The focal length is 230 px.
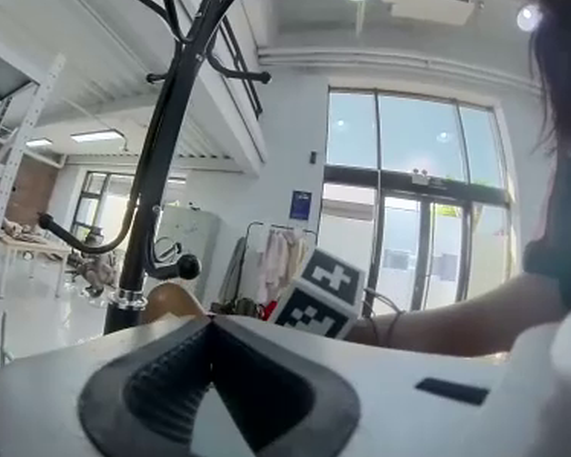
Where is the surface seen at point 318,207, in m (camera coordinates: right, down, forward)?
(0.516, -0.327, 3.722)

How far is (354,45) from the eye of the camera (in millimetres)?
3630

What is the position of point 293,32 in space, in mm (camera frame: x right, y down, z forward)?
(439, -3828, 3792)

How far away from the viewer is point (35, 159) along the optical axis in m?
2.94

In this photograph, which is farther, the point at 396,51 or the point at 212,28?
the point at 396,51

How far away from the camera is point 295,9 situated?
342.7 cm

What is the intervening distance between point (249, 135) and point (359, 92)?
268.3 centimetres

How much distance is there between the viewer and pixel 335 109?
418.0cm

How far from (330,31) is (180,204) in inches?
175.14

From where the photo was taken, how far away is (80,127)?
99.83 inches

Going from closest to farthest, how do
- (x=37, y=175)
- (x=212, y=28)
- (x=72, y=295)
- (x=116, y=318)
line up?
1. (x=116, y=318)
2. (x=212, y=28)
3. (x=72, y=295)
4. (x=37, y=175)

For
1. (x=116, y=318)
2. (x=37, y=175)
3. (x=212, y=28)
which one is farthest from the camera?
(x=37, y=175)

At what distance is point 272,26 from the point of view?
142.58 inches

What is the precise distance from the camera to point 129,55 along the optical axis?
1459mm

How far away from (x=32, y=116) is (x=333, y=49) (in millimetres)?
4611

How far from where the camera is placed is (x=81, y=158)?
388.2 cm

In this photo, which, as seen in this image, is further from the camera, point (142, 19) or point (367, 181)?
point (367, 181)

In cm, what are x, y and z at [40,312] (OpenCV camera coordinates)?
(-268.0, 112.9, 163.5)

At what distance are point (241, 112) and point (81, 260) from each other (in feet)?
12.31

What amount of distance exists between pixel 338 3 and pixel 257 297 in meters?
5.23

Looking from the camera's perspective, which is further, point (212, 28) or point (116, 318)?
point (212, 28)

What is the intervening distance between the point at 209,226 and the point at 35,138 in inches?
177.09

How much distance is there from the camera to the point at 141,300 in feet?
0.85
